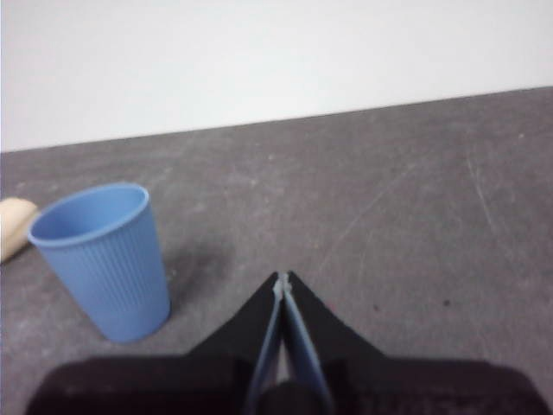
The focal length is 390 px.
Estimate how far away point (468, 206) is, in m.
0.402
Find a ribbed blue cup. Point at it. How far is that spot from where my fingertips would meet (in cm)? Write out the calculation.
Where the fingertips would meet: pixel (283, 281), depth ≈ 13.4 cm
Ribbed blue cup: pixel (95, 237), depth ≈ 25.5 cm
Forward = object depth - fingertip depth = 25.5 - 13.4 = 12.1 cm
Right of the fingertips ≈ -12.2 cm
Down from the fingertips ≈ -0.6 cm
Total distance = √(forward² + right² + down²) = √(12.1² + (-12.2)² + (-0.6)²) = 17.2 cm
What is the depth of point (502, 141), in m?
0.521
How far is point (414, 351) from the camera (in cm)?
26.3
